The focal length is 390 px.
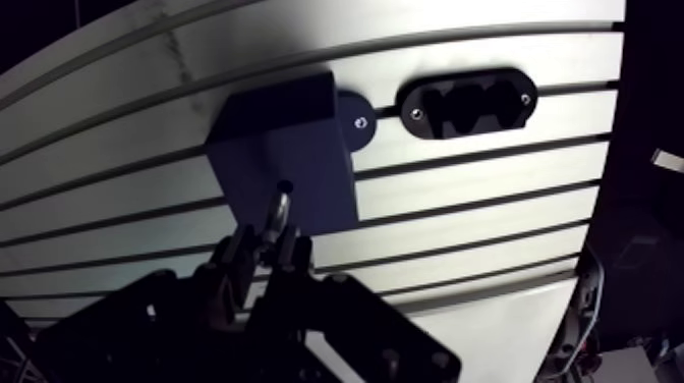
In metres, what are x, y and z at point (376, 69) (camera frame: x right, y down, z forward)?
(0.025, -0.088, 0.249)

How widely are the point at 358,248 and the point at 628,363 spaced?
3.386m

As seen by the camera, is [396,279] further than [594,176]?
Yes

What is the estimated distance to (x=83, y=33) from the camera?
21.7cm

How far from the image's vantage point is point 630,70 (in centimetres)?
115.0

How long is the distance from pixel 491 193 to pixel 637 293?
2784 millimetres

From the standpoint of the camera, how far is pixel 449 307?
1.311 ft

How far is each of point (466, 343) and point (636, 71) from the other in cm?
142.6

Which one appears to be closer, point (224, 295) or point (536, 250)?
point (224, 295)

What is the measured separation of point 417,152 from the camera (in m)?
0.290

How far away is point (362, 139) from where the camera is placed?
0.270 metres

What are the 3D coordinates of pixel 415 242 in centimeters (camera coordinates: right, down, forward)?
(7.1, 3.7, 34.9)

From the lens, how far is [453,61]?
0.245 metres

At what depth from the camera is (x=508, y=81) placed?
24.0cm

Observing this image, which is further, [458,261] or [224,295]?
[458,261]

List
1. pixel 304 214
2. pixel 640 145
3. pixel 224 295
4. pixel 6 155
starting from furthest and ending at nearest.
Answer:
pixel 640 145
pixel 6 155
pixel 304 214
pixel 224 295

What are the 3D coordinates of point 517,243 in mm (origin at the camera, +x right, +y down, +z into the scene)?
(178, 41, 356)

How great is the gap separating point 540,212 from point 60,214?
47.1 centimetres

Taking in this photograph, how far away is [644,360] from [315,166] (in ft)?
11.916

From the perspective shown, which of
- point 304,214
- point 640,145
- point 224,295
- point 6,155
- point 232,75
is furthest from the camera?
point 640,145

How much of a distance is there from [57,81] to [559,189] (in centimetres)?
44.0

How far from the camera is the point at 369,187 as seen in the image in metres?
0.310

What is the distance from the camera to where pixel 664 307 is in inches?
90.00
